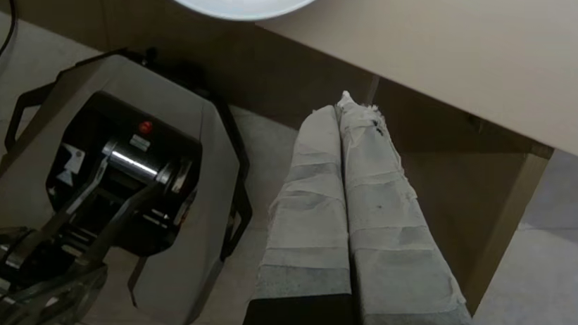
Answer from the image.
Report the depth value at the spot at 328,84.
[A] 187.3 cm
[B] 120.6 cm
B
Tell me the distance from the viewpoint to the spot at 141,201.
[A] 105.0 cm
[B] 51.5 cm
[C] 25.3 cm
A
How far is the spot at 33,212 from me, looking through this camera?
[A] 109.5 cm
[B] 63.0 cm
A
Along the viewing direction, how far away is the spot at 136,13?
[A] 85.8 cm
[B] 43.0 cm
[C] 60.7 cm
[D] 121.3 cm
D
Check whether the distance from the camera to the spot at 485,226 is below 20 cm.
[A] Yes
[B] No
B
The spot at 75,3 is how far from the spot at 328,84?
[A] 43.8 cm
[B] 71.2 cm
B
